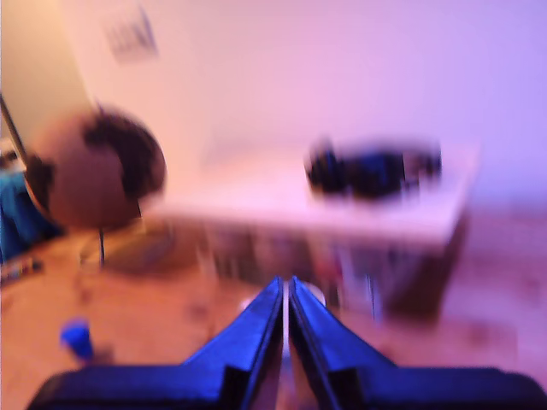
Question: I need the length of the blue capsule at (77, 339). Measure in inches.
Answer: 1.9 inches

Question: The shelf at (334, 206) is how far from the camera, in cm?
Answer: 48.6 centimeters

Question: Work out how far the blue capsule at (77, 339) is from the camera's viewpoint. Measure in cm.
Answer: 49.6 centimeters

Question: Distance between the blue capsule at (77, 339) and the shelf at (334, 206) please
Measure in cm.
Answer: 36.7 centimeters

